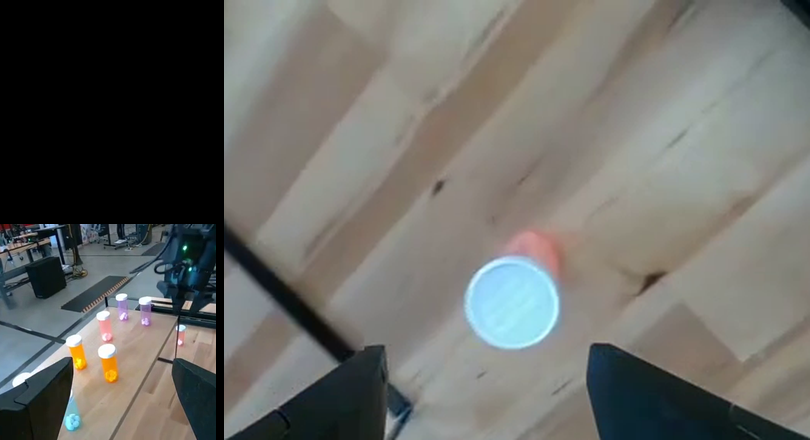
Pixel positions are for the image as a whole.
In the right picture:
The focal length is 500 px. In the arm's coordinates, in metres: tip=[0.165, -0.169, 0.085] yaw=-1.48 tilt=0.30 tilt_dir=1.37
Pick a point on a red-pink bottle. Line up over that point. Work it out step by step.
Red-pink bottle: pixel (514, 302)
Where the gripper would land: (523, 308)
Offset right in the image ~ -0.003 m
Offset up in the image ~ 0.001 m
Image right, in the arm's axes = (cos(yaw), sin(yaw)) = (cos(-1.48), sin(-1.48)) = (0.091, -0.996)
Image up, in the arm's axes = (-sin(yaw), cos(yaw)) = (0.996, 0.091)
Move = offset right * image right + offset up * image up = -0.003 * (0.091, -0.996) + 0.001 * (0.996, 0.091) = (0.001, 0.003) m
Target = tip + move = (0.165, -0.169) + (0.001, 0.003) = (0.166, -0.166) m
Distance to move = sqrt(0.001**2 + 0.003**2) = 0.003 m
Lined up already (within 0.02 m)? 0.003 < 0.02, so yes
